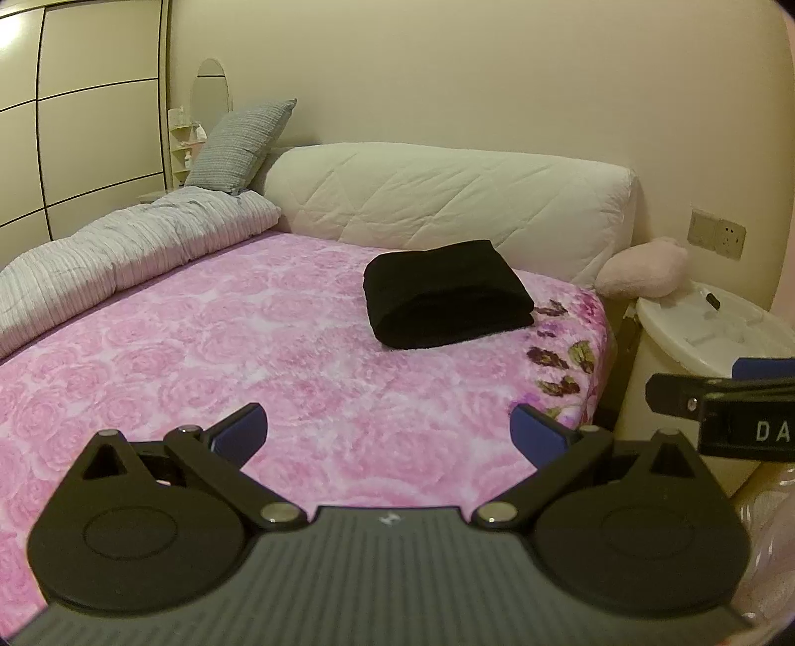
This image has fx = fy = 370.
[INFO] the folded black garment depth from viewpoint (metres): 0.367
[INFO] width (the folded black garment) (metres): 0.177
